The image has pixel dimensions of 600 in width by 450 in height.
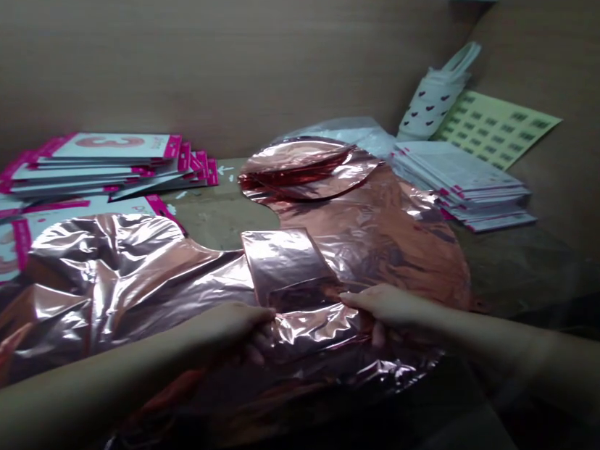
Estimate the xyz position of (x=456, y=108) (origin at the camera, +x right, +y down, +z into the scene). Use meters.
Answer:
(0.342, -0.338, 0.537)

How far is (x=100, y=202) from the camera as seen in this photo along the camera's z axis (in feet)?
1.332

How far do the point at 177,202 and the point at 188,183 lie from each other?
5.9 centimetres

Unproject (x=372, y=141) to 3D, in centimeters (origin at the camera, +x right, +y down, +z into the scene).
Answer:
(16.0, -24.5, 53.3)

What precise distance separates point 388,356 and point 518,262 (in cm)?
29.6

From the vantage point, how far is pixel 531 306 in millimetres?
315

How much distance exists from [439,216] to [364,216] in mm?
140

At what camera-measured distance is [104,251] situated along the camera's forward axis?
1.066 feet

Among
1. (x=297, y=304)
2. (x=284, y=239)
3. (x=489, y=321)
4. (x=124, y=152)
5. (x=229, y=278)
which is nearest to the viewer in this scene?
(x=489, y=321)

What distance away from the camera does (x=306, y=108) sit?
541 mm

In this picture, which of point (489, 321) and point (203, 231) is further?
point (203, 231)

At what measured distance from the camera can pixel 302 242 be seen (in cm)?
35.9

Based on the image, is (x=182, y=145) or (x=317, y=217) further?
(x=182, y=145)

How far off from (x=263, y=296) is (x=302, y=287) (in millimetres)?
52

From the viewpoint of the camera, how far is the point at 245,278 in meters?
0.325

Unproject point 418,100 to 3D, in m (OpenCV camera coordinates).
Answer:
(0.253, -0.352, 0.521)

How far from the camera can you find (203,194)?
473 mm

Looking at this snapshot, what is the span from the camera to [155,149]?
42.7cm

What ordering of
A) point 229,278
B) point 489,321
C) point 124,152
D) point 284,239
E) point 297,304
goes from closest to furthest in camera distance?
point 489,321
point 297,304
point 229,278
point 284,239
point 124,152

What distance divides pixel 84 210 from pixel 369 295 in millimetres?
472

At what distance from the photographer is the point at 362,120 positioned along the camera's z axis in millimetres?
576

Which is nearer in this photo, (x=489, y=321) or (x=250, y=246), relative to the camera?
(x=489, y=321)

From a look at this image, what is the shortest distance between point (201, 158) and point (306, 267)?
40.6 cm
